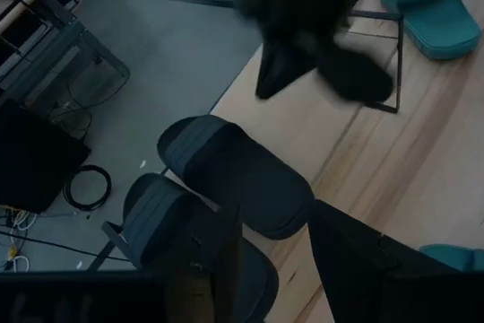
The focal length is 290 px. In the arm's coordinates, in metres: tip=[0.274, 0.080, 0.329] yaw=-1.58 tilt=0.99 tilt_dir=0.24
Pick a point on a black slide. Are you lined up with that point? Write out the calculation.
Black slide: at (224, 165)
Going straight down, the gripper lands at: (351, 316)
Error right in the image: about -0.098 m
Error up in the image: about 0.138 m
Image right, in the arm's axes = (cos(yaw), sin(yaw)) = (cos(-1.58), sin(-1.58)) = (-0.009, -1.000)
Image up, in the arm's axes = (-sin(yaw), cos(yaw)) = (1.000, -0.009)
Move = error right * image right + error up * image up = -0.098 * (-0.009, -1.000) + 0.138 * (1.000, -0.009) = (0.139, 0.097) m
Target = tip + move = (0.274, 0.080) + (0.139, 0.097) = (0.413, 0.177) m
Distance to move = sqrt(0.139^2 + 0.097^2) = 0.169 m
Lined up (within 0.02 m)? 0.169 >= 0.02, so no
